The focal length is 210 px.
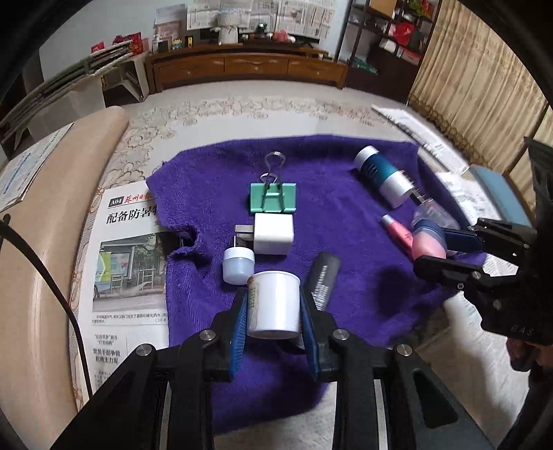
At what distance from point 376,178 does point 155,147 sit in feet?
0.953

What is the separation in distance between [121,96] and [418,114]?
326.0 cm

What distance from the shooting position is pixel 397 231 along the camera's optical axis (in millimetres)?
189

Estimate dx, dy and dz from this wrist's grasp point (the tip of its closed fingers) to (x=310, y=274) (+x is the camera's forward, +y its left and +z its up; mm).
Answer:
(30, -29, 9)

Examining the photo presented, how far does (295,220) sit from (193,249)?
100 mm

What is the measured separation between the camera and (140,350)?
0.063 m

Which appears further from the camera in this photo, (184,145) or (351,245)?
(184,145)

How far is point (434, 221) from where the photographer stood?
0.184 meters

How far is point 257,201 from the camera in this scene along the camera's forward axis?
187 mm

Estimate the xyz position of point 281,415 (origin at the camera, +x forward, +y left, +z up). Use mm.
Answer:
(102, -5, -111)

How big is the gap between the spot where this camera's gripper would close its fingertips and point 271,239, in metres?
0.042

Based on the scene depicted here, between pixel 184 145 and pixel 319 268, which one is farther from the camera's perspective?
pixel 184 145

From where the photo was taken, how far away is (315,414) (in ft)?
0.372

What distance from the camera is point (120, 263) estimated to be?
156 millimetres

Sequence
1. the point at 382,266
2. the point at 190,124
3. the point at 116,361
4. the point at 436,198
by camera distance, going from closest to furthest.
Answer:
the point at 116,361 < the point at 382,266 < the point at 436,198 < the point at 190,124

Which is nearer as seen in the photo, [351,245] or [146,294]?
[146,294]

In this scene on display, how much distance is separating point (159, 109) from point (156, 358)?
1.413ft

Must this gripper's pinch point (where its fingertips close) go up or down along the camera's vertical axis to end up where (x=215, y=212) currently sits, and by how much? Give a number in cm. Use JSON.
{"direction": "up", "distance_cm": 6.1}

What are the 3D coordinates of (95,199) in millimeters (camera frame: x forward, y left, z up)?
(190, 218, 51)

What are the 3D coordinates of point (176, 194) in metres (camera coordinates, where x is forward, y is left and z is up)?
(0.158, 0.078, 0.038)

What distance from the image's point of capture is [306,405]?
0.102m

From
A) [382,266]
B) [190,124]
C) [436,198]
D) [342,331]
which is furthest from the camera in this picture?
[190,124]

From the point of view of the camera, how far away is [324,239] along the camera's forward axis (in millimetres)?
186

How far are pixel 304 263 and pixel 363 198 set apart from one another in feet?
0.365

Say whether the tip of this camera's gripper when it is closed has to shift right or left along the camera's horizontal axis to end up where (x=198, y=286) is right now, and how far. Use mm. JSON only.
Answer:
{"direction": "left", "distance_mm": 47}

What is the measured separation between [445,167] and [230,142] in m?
0.436

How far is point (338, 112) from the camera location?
0.360m
